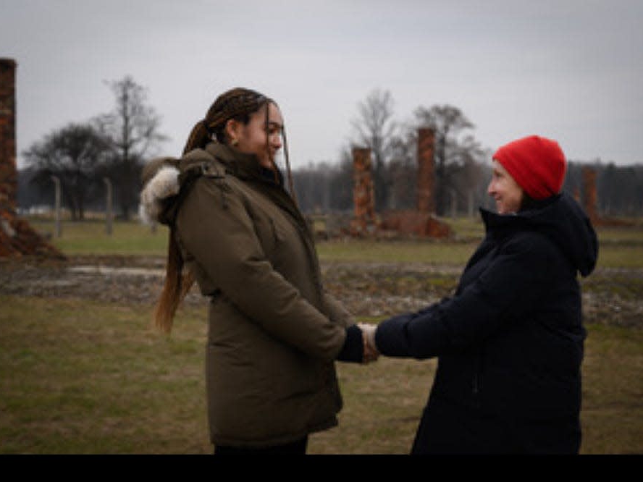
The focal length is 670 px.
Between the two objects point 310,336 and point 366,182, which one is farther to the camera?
point 366,182

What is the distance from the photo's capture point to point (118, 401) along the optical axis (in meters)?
5.40

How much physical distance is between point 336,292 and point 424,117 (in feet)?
171

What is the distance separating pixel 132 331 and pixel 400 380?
3528mm

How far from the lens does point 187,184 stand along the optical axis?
234cm

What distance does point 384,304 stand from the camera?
9917 mm

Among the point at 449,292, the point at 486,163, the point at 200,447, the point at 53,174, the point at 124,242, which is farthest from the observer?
the point at 486,163

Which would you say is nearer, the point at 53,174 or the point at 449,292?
the point at 449,292

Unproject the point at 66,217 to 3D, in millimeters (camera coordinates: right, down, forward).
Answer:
(-23274, -2146, 61502)

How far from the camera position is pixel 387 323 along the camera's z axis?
2380 mm

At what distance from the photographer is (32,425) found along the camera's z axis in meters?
4.77

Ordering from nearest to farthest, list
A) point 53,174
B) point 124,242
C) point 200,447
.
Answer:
point 200,447 → point 124,242 → point 53,174

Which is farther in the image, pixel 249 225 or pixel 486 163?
pixel 486 163

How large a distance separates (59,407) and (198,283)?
3269 mm

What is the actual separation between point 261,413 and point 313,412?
0.74 ft

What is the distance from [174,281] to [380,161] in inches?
2210

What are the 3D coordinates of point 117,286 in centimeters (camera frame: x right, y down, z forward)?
(-364, 81, 1205)

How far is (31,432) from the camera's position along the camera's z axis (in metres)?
4.63

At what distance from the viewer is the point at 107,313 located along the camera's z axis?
9172mm

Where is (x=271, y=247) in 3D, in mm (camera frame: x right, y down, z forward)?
(-175, 22, 2378)

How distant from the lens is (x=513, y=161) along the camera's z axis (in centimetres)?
228

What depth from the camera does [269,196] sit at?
249 cm

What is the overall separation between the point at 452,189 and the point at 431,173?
31002 mm
